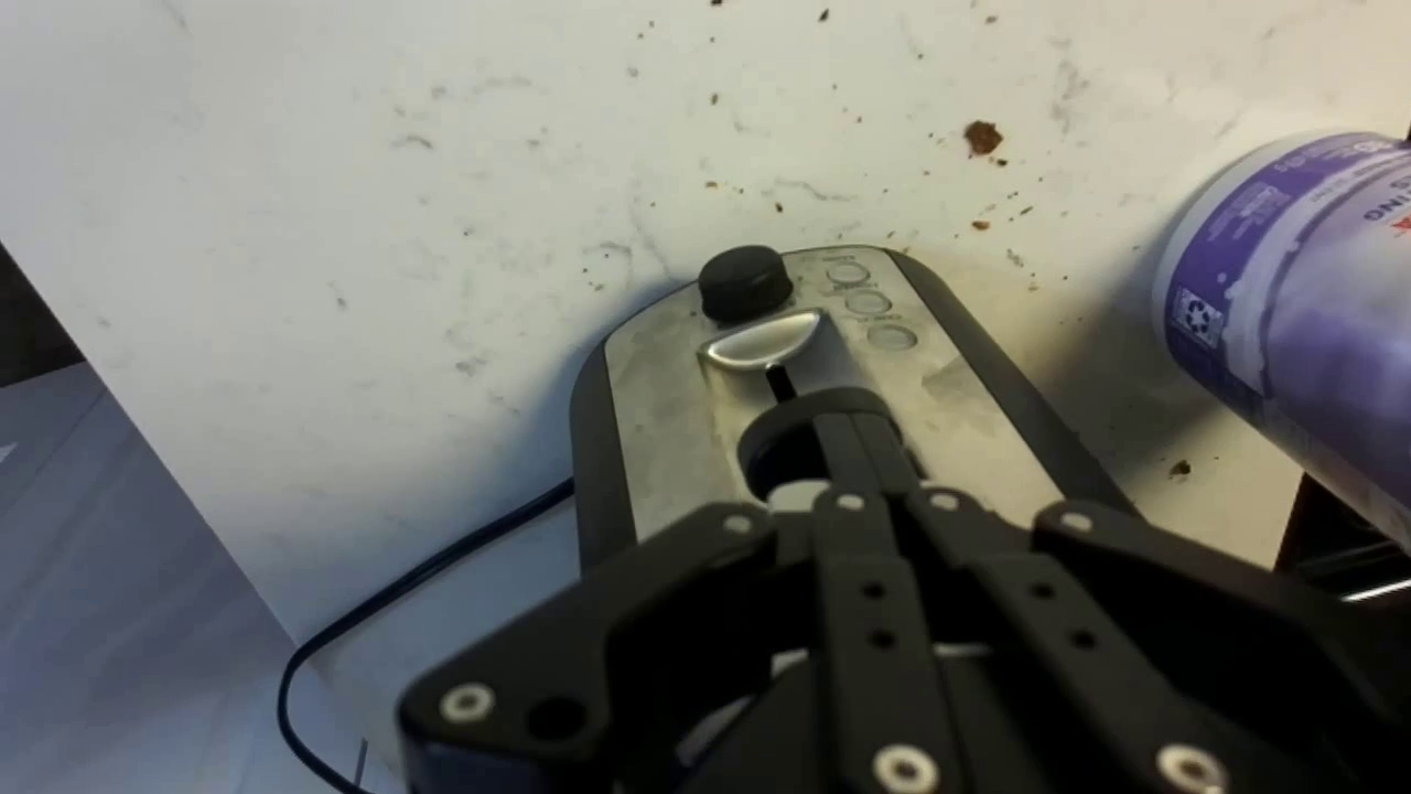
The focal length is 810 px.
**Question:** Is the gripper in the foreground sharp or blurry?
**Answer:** somewhat blurry

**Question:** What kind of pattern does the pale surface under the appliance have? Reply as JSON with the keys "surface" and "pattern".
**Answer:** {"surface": "counter", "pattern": "white with faint grey marbled veins"}

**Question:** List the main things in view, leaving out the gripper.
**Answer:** toaster, black cord, purple container, crumbs, counter

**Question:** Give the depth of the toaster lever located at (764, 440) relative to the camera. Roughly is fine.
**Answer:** 20 centimeters

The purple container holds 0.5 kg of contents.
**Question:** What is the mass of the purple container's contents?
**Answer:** 0.5 kg

